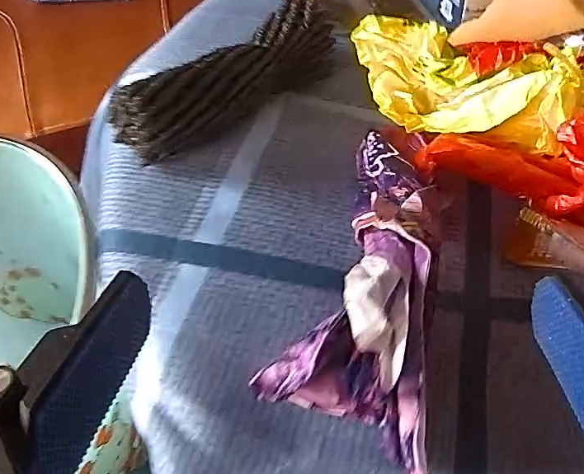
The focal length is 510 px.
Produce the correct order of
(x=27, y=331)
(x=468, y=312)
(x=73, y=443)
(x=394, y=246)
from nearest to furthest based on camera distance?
1. (x=73, y=443)
2. (x=394, y=246)
3. (x=468, y=312)
4. (x=27, y=331)

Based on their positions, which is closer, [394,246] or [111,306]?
[111,306]

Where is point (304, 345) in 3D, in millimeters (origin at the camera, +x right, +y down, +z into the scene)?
(3, 31, 144)

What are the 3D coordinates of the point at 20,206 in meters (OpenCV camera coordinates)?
(-0.165, -0.011, 0.279)

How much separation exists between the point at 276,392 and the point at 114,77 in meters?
0.715

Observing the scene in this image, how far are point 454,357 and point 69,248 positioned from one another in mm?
226

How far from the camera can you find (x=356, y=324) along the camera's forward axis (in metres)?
0.119

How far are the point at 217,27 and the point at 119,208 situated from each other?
0.142 metres

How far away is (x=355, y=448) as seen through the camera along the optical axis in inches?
5.63

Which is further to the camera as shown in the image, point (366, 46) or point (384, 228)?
point (366, 46)

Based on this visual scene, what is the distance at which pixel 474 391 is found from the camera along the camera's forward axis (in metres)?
0.159

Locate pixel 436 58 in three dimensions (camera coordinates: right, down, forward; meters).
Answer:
(0.059, -0.072, 0.193)

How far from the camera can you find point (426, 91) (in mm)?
207

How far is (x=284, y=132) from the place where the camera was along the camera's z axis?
0.233 m

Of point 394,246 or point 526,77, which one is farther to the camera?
point 526,77

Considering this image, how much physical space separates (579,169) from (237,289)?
126 mm

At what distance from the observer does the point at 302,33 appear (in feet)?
0.762

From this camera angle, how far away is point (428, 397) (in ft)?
0.514

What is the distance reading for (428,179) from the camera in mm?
182

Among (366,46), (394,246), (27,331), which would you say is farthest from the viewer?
(27,331)

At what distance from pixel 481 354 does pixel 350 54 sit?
18.5 centimetres

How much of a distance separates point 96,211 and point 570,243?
19.9cm

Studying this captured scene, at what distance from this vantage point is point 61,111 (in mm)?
716
